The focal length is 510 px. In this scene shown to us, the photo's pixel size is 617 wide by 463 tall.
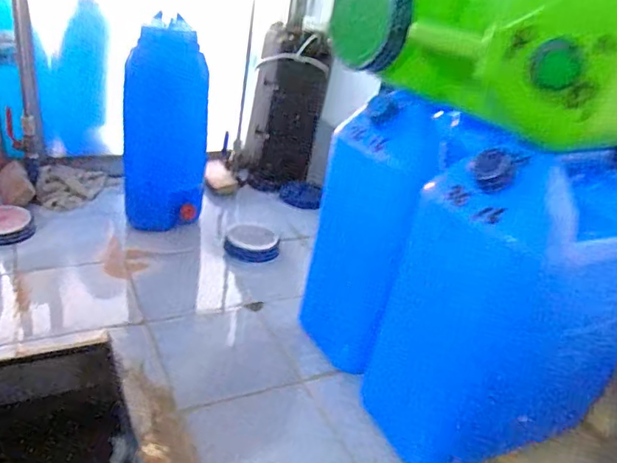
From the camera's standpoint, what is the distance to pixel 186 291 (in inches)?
46.27

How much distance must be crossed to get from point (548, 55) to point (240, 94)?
89.4 centimetres

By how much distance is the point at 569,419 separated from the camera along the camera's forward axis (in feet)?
2.463

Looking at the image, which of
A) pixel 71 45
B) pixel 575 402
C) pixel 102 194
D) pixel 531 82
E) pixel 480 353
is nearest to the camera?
pixel 531 82

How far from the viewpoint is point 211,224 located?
1.341 metres

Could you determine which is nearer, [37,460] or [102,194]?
[37,460]

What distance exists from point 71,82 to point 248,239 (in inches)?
22.28

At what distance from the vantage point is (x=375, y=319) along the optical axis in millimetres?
709

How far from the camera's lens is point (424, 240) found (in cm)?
61.7

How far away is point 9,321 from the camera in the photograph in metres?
1.011

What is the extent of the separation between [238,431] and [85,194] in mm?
756

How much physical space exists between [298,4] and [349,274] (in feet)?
2.739

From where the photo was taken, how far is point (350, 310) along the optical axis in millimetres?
747

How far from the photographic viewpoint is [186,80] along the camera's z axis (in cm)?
94.5

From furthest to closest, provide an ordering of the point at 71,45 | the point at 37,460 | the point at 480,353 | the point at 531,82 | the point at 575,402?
1. the point at 71,45
2. the point at 37,460
3. the point at 575,402
4. the point at 480,353
5. the point at 531,82

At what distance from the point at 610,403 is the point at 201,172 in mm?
824

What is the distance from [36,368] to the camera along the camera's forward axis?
77.2cm

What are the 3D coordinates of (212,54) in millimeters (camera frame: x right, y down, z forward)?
(-232, -421, 1205)

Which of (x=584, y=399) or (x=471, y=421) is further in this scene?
(x=584, y=399)

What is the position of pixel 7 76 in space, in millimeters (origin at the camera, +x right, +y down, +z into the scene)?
(-671, -345, 1069)

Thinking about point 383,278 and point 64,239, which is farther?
point 64,239

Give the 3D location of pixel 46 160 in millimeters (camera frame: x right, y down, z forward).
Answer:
(-610, -166, 1127)

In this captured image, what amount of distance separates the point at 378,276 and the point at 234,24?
0.768 metres
